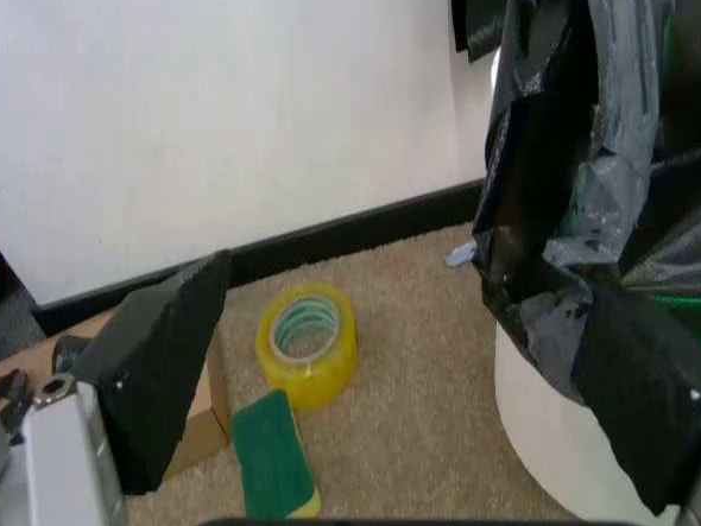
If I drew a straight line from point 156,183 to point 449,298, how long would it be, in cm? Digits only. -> 40.6
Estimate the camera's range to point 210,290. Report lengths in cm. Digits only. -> 11.0
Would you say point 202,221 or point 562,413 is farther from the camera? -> point 202,221
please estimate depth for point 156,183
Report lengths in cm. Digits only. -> 50.2
